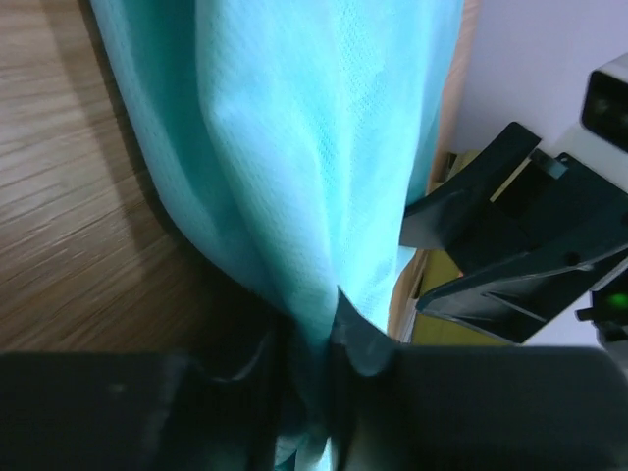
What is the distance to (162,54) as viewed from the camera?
0.228ft

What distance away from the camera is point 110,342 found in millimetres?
80

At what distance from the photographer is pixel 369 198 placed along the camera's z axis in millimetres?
163

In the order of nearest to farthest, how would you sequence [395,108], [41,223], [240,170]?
[41,223]
[240,170]
[395,108]

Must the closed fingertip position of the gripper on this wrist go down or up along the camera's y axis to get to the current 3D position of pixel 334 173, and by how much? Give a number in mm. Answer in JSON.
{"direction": "up", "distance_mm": 39}

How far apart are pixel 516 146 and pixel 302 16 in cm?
20.7

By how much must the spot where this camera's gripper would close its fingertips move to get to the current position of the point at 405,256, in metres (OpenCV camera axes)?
(0.069, -0.005, 0.128)

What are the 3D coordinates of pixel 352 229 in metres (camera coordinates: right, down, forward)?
(0.015, -0.004, 0.158)

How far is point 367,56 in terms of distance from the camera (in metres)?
0.133

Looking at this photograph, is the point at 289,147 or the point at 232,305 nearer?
the point at 289,147

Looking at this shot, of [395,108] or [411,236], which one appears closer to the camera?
[395,108]

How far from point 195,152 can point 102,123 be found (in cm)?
1.9

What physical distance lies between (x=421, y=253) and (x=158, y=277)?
530 mm

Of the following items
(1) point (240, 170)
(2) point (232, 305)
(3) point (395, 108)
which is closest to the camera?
(1) point (240, 170)

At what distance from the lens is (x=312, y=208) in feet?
0.310

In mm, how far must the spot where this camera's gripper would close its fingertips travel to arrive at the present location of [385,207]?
54

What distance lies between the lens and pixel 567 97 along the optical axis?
58.1 centimetres

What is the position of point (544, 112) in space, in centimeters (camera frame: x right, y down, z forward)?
(35.9, -19.6, 59.8)

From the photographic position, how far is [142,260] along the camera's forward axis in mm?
82

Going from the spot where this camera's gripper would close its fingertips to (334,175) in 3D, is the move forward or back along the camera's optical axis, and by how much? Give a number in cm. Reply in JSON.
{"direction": "back", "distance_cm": 2.2}

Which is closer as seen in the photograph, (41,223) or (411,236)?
(41,223)

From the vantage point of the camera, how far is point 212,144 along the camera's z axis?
8.3 cm

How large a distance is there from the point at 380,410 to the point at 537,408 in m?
0.019

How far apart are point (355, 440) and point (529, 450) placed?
0.119ft

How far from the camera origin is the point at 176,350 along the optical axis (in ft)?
0.332

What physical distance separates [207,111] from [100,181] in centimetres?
2.3

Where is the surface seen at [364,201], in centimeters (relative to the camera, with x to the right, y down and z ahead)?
(2.1, -1.5, 16.1)
